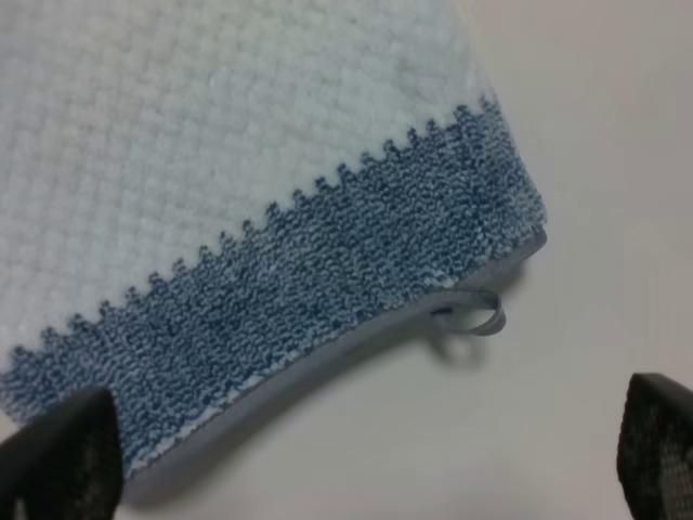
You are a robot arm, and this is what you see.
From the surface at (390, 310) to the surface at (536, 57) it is 0.101 meters.
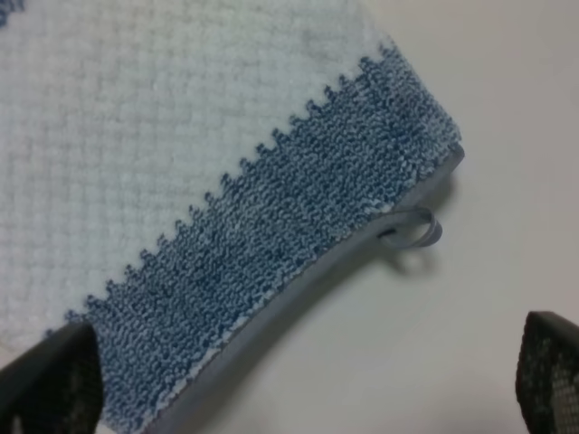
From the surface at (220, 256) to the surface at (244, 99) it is 0.058 meters.
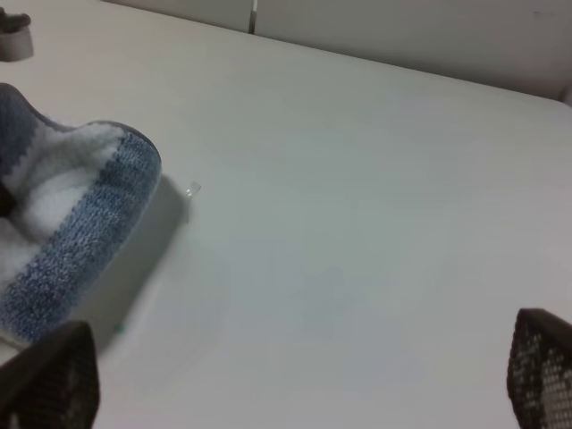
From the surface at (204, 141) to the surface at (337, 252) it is 0.144 meters.
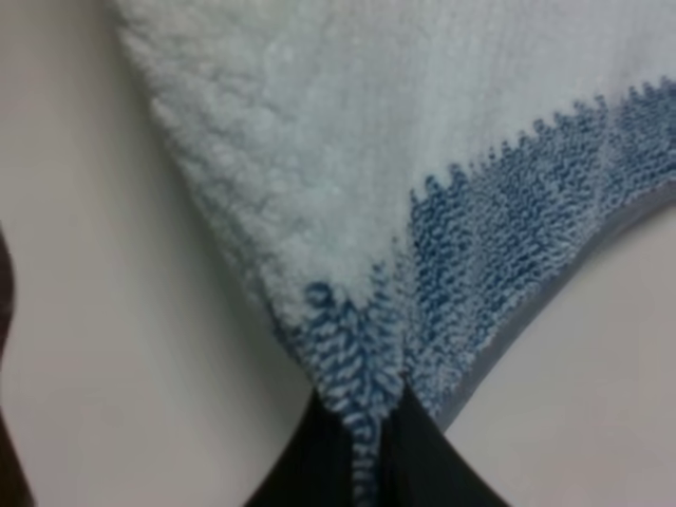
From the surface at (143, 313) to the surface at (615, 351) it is 0.173 meters.
